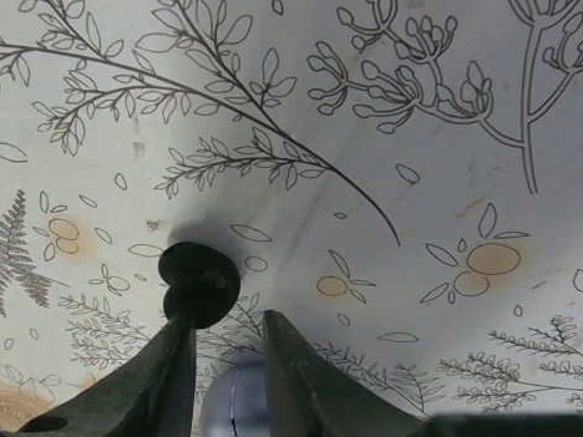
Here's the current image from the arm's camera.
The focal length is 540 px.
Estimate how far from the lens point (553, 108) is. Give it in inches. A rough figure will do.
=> 5
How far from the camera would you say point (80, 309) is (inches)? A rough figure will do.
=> 7
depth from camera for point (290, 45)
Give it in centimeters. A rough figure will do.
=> 11
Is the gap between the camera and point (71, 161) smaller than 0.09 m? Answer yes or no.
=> no
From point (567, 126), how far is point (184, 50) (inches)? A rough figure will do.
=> 3
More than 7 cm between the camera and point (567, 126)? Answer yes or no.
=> yes
